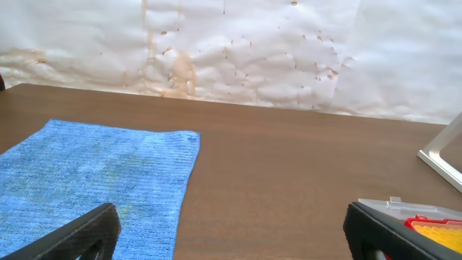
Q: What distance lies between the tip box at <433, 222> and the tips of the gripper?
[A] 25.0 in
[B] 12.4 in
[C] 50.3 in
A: [B] 12.4 in
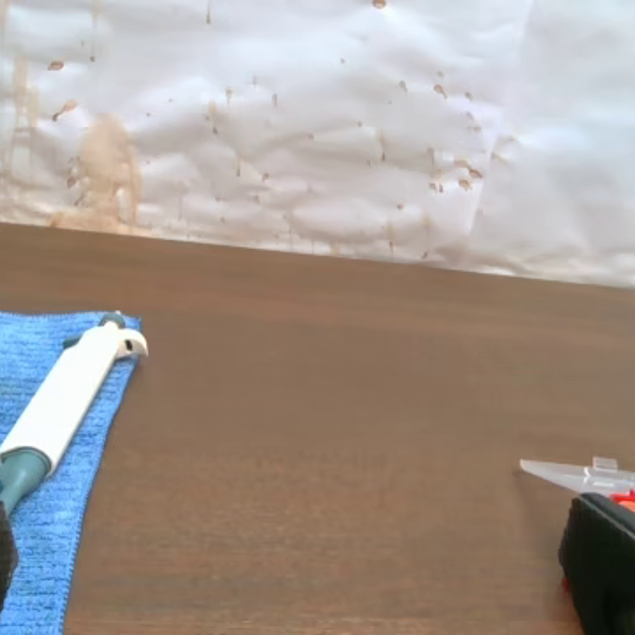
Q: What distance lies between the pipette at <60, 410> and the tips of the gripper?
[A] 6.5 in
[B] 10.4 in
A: [B] 10.4 in
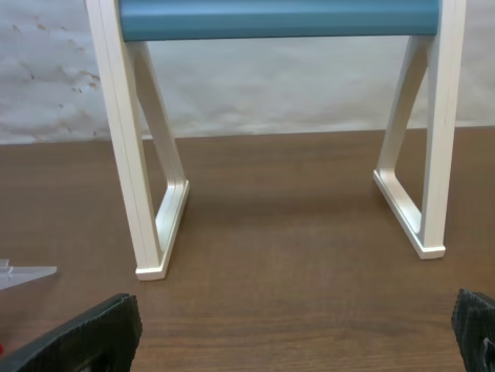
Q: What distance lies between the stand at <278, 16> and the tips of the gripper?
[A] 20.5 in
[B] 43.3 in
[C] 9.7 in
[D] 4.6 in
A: [C] 9.7 in
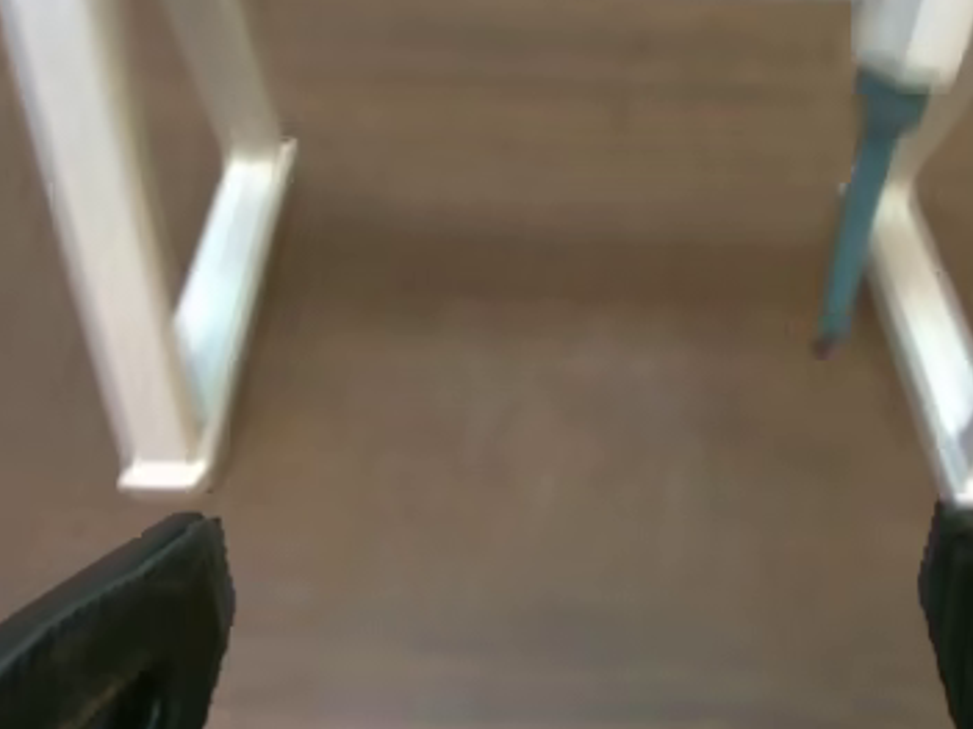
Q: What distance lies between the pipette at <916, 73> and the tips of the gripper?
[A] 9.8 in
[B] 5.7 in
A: [B] 5.7 in
